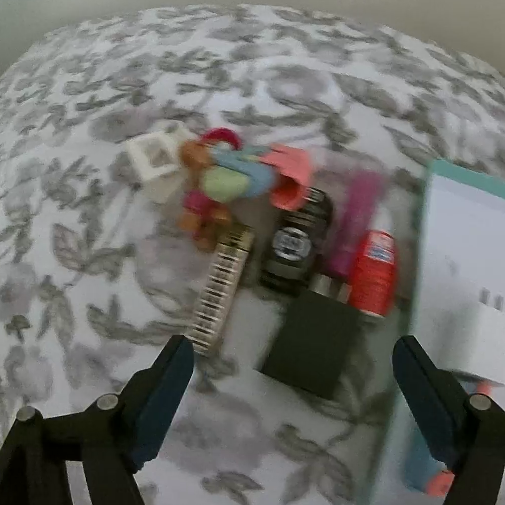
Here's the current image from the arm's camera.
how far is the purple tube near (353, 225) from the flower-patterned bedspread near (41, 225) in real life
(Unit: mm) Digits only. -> 264
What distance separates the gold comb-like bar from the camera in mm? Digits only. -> 170
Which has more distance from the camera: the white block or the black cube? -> white block
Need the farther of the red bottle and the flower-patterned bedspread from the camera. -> flower-patterned bedspread
